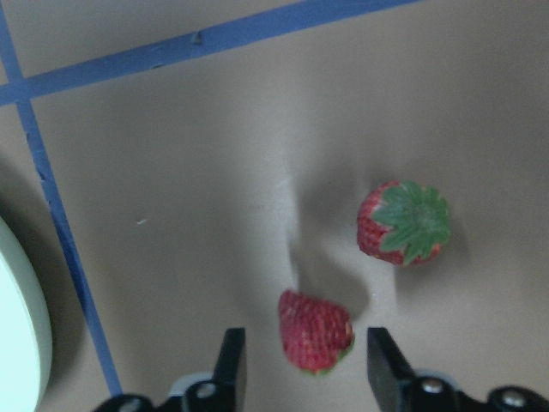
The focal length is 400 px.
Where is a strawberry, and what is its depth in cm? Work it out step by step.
Position in the image: (403, 218)
Endpoints: (358, 223), (448, 223)
Size in pixels = 448 − 358 = 90 px
Physical size ≈ 3.0 cm
Distance = focal length × physical size / size in pixels = 400 × 3.0 / 90 = 13.3 cm
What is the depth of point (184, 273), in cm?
19.9
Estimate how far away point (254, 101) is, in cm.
16.5
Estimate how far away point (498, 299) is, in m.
0.16
